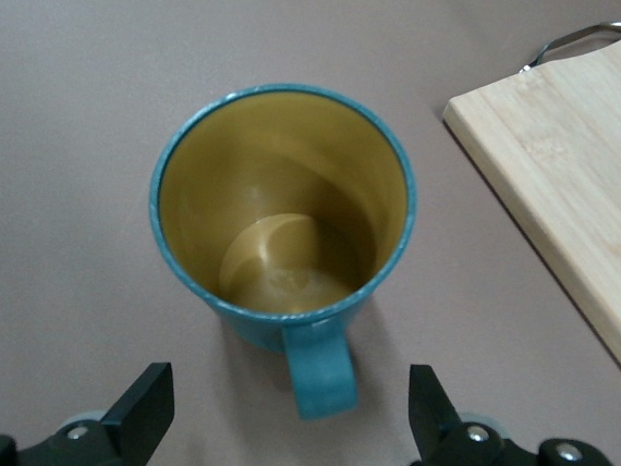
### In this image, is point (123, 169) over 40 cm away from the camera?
no

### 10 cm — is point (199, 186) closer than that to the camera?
no

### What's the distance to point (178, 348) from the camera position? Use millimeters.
Looks like 204 mm.

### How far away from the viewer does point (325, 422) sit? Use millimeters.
It's roughly 193 mm from the lens.

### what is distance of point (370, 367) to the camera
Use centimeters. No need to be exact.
Roughly 20 cm from the viewpoint.

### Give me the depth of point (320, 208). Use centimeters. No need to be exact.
Point (320, 208) sits about 22 cm away.

